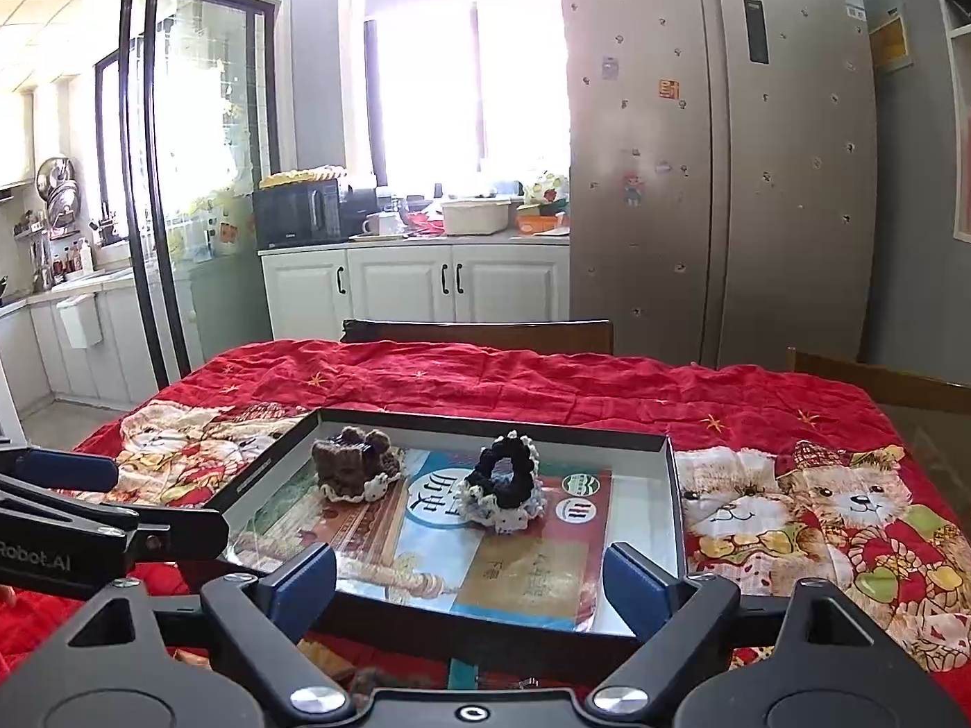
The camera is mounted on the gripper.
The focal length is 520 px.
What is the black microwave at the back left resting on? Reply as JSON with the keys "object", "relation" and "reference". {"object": "black microwave", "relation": "on", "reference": "counter above the white cabinets"}
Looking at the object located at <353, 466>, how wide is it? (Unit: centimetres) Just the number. 7.2
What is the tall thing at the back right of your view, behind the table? A large metallic refrigerator
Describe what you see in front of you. A shallow black-rimmed box holding books and two fuzzy, lace-trimmed hair accessories sits on a red patterned cloth, with a kitchen counter, a bright window and a refrigerator behind it.
